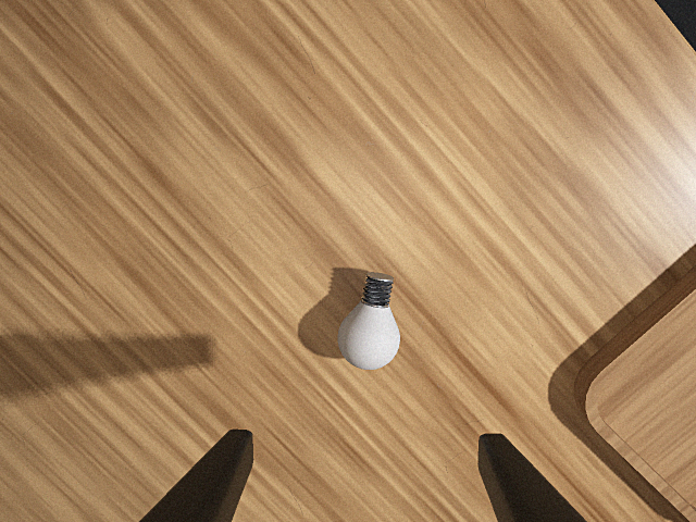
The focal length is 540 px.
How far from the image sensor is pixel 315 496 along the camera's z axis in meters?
0.298

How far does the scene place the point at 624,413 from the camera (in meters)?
0.277

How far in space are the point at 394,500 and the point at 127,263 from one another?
0.630 ft

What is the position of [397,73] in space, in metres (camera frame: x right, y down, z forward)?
(0.023, -0.089, 0.254)

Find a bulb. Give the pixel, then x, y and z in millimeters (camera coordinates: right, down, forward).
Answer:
(371,326), at (11, 31, 250)

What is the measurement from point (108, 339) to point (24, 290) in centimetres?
5.1

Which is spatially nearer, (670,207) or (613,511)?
(670,207)

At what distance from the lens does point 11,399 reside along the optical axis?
297mm

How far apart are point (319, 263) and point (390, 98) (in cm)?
8.8

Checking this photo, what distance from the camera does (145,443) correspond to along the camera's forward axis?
298 millimetres

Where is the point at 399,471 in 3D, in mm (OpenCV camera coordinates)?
(28, 114, 293)

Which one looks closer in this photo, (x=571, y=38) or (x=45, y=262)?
(x=571, y=38)

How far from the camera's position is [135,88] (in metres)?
0.262

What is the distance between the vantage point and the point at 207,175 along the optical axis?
10.56 inches

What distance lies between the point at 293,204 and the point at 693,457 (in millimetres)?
244

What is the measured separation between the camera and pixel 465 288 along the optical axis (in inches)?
10.70

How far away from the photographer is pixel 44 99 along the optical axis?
265mm
